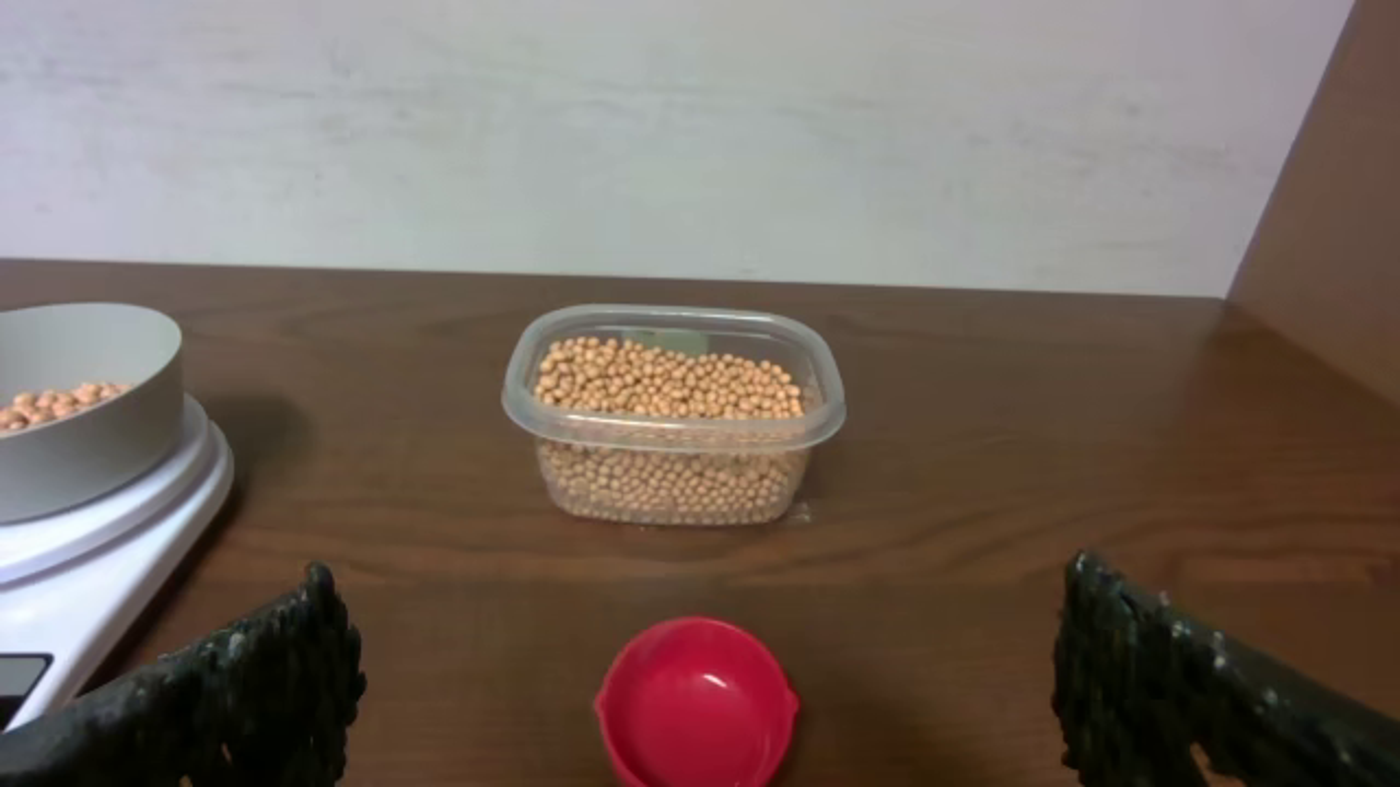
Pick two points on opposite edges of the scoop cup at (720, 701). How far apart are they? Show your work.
Real size ≈ 6.8 cm
Endpoints: (596, 701), (799, 701)
Apparent size = 799 - 596 = 203 px
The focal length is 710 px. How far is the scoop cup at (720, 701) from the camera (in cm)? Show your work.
Depth = focal length · real size / apparent size = 710 · 6.8 / 203 = 23.8 cm
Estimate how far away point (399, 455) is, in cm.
39.3
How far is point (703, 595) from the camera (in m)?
0.318
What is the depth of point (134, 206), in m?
0.558
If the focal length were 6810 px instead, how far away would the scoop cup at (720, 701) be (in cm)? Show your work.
Depth = focal length · real size / apparent size = 6810 · 6.8 / 203 = 228.1 cm
